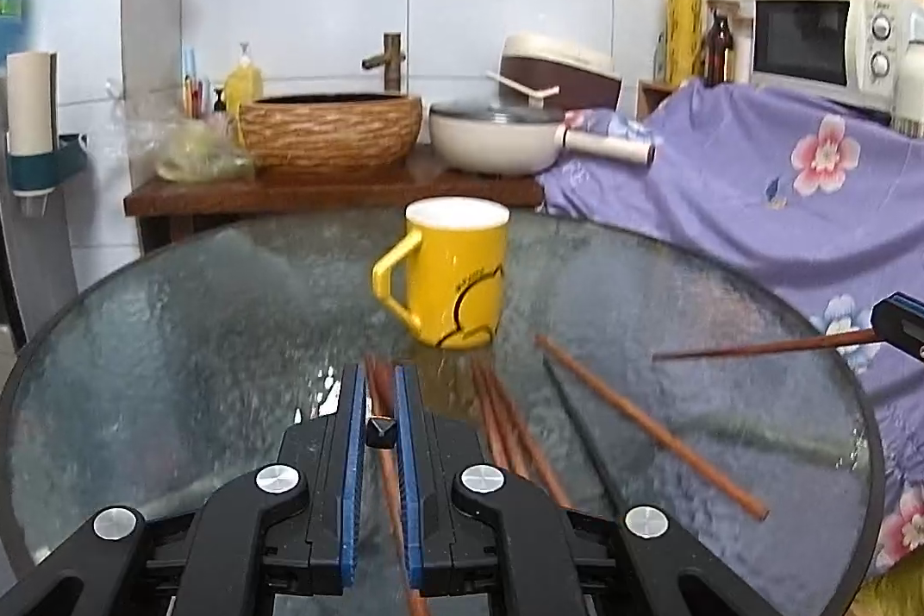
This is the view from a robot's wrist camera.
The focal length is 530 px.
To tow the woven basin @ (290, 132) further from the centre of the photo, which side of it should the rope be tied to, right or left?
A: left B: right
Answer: A
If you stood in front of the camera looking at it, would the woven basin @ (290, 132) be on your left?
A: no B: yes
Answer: A
